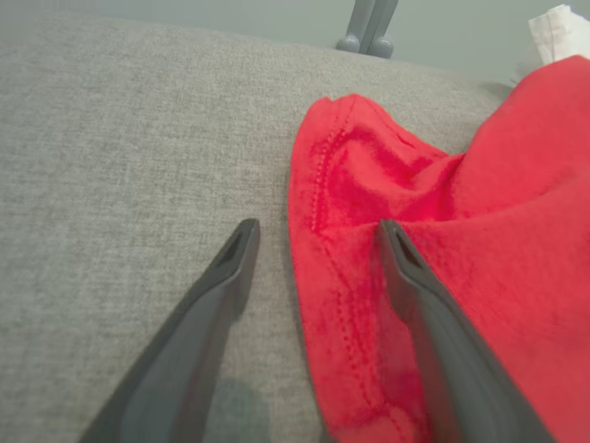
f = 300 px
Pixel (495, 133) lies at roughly 120 mm from the camera.
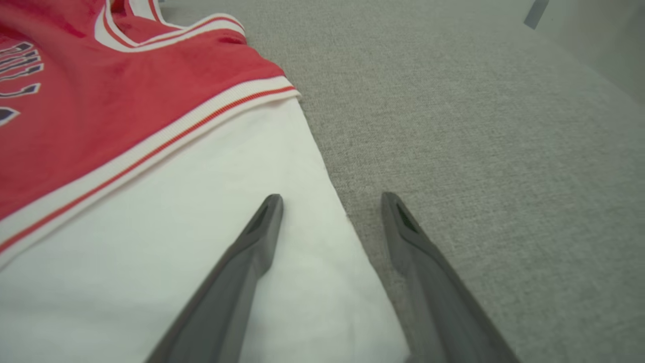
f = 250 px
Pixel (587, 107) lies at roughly 148 mm from the camera.
